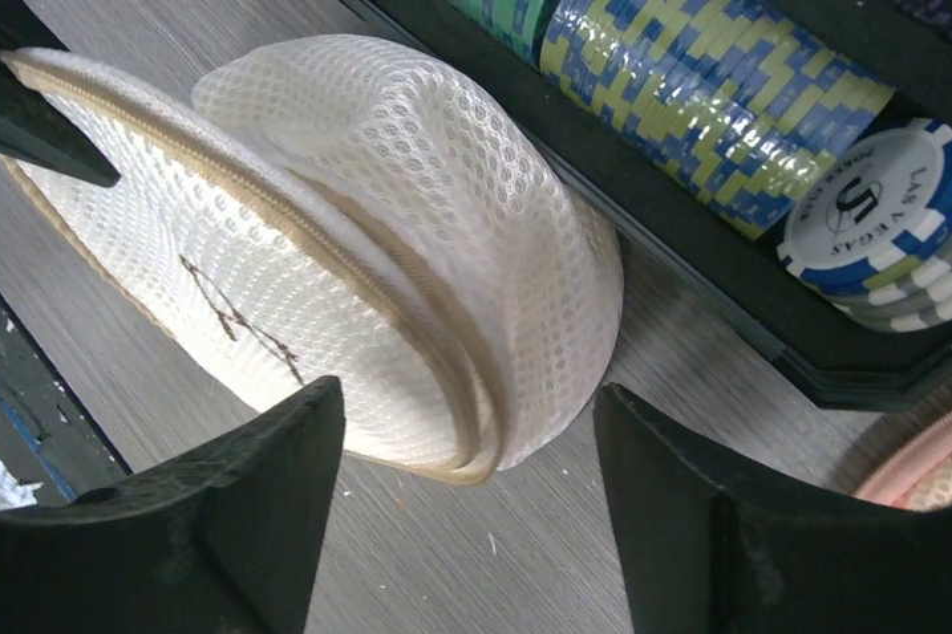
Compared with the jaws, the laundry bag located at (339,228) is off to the left.
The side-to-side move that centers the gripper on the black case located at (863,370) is 8.9 cm to the right.
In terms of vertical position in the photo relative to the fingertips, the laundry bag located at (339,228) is further up.
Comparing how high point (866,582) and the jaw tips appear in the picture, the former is lower.
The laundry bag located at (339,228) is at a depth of 11.1 cm.
